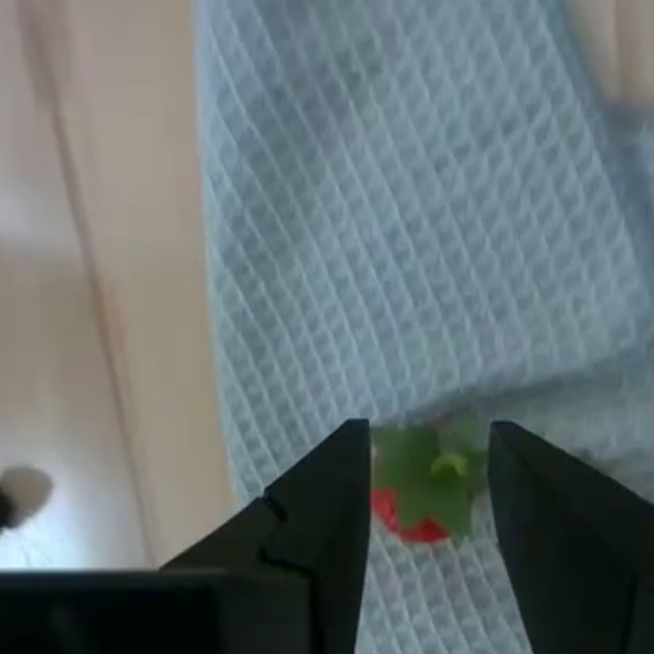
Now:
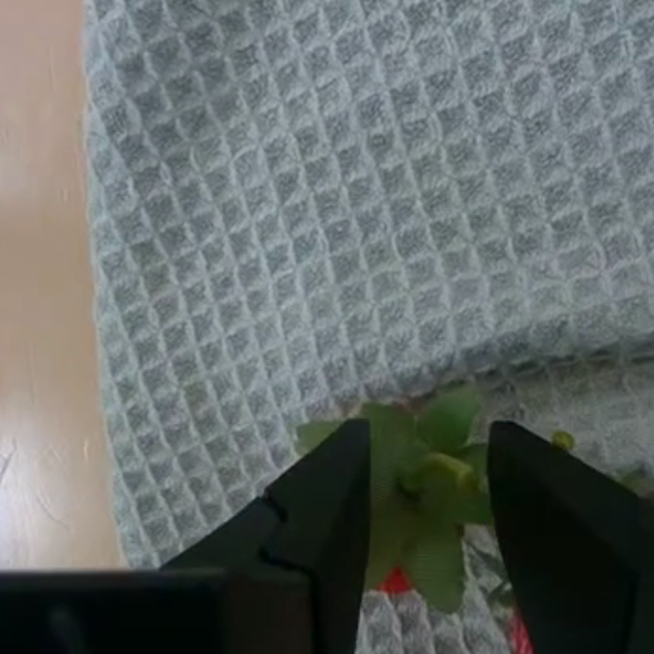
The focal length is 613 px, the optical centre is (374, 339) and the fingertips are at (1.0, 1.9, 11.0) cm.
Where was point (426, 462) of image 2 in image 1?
[449, 461]
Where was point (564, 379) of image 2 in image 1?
[532, 399]
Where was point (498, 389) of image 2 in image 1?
[491, 409]
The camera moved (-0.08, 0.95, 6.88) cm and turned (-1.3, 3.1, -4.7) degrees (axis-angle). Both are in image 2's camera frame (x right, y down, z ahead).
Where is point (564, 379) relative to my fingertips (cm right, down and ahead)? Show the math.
Match in image 1: (532, 399)
Lens distortion: small
With the camera's turn undone = (532, 399) rotated by (1.3, -3.1, 4.7) degrees = (492, 396)
Parallax in x = 492 - 564 = -72 px
Pixels from centre = 492 - 374 = 118 px
Depth = (focal length · move right - pixels from centre · move ahead) / parallax = (613 · (-0.08) - 118 · 6.88) / (-72) = (-49.04 - 811.84) / (-72) = -860.88 / (-72) = 12.0 cm
Right of the camera = (x - centre x) · depth / focal length = (564 - 374) · 12.0 / 613 = 3.7 cm
Down from the camera = (y - centre y) · depth / focal length = (379 - 339) · 12.0 / 613 = 0.8 cm
Offset = (right, down, depth) - fingertips = (3.7, 0.8, 12.0) - (1.0, 1.9, 11.0) = (2.7, -1.1, 1.0) cm
Between the fingers? maybe
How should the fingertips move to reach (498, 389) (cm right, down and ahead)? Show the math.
Match in image 1: (491, 409)
Lens distortion: small
With the camera's turn undone = (491, 409) rotated by (1.3, -3.1, 4.7) degrees = (451, 402)
Parallax in x = 451 - 498 = -47 px
Pixels from centre = 451 - 374 = 77 px
Depth = (focal length · move right - pixels from centre · move ahead) / parallax = (613 · (-0.08) - 77 · 6.88) / (-47) = (-49.04 - 529.76) / (-47) = -578.8 / (-47) = 12.3 cm
Right of the camera = (x - centre x) · depth / focal length = (498 - 374) · 12.3 / 613 = 2.5 cm
Down from the camera = (y - centre y) · depth / focal length = (389 - 339) · 12.3 / 613 = 1.0 cm
Offset = (right, down, depth) - fingertips = (2.5, 1.0, 12.3) - (1.0, 1.9, 11.0) = (1.5, -0.9, 1.3) cm
Between the fingers? no
